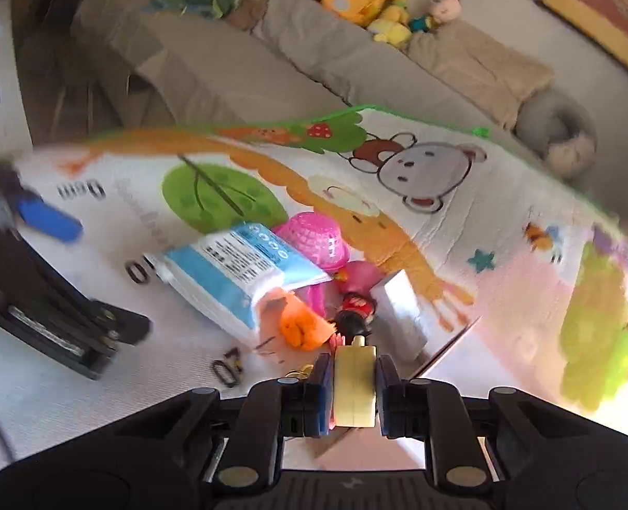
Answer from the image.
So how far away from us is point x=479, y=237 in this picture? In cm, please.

57.6 cm

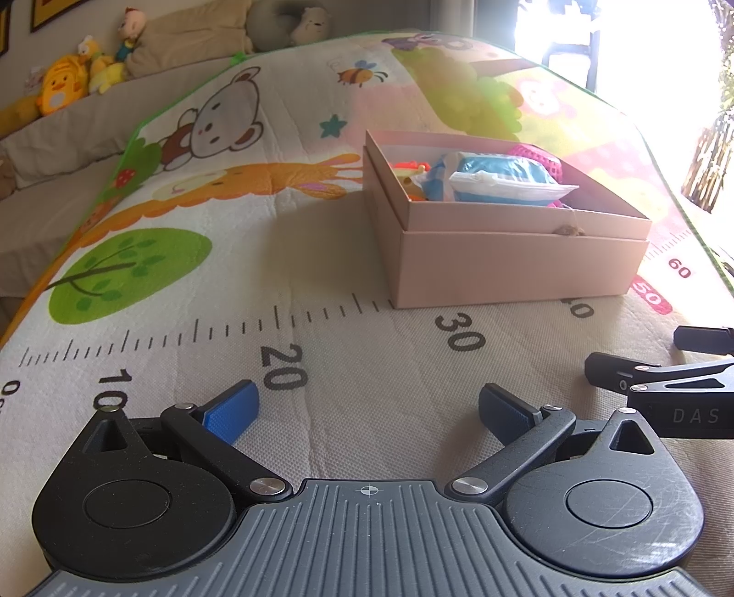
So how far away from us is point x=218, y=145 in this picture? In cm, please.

53.8 cm

